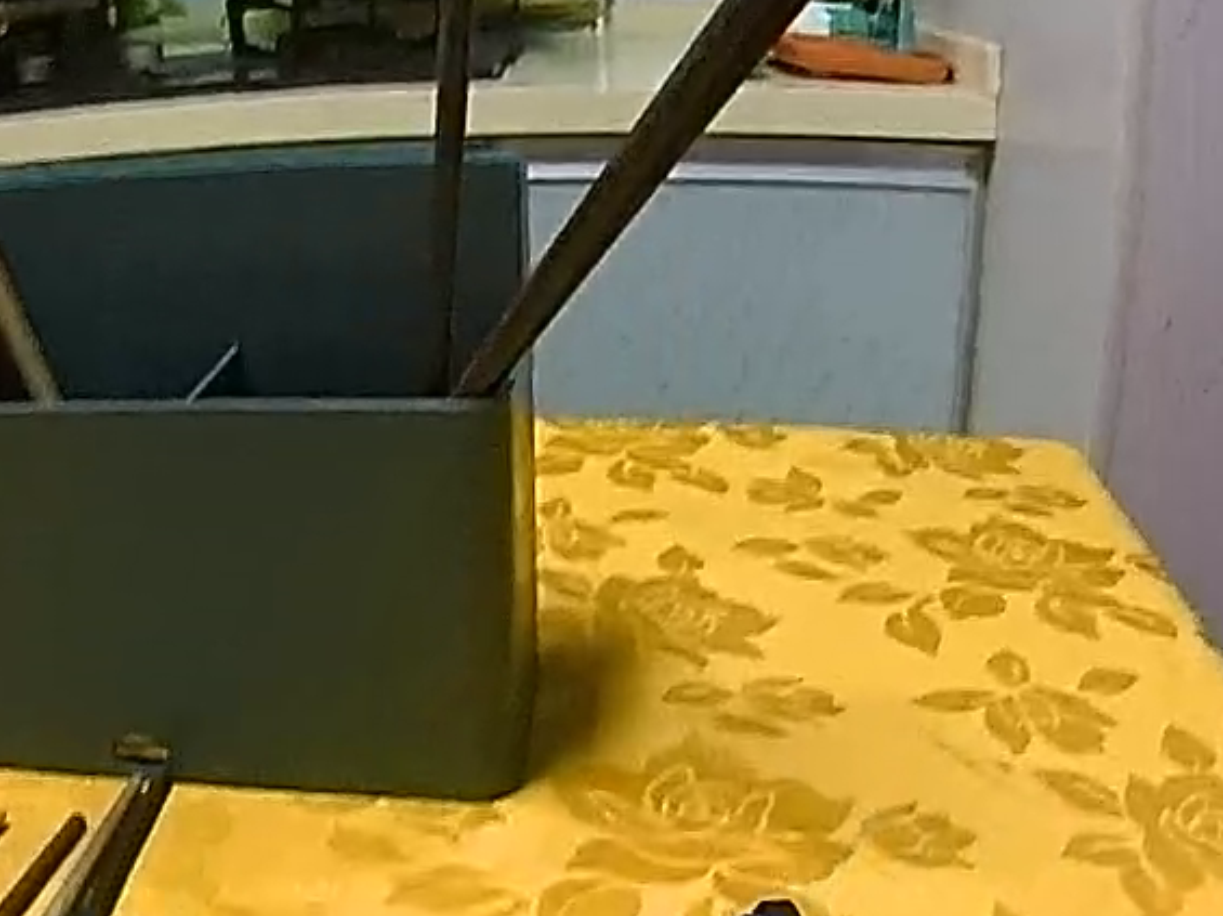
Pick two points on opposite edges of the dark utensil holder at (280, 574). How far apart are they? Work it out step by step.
Physical size ≈ 15.5 cm
Opposite edges: (117, 164), (152, 741)
Apparent size = sqrt((152 - 117)^2 + (741 - 164)^2) = 578 px
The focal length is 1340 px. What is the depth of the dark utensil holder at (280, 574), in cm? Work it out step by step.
Depth = focal length * physical size / apparent size = 1340 * 15.5 / 578 = 35.9 cm
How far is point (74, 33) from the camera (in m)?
1.32
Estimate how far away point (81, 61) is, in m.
1.24
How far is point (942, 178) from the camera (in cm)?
93.4
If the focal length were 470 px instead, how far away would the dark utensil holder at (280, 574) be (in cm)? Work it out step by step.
Depth = focal length * physical size / apparent size = 470 * 15.5 / 578 = 12.6 cm
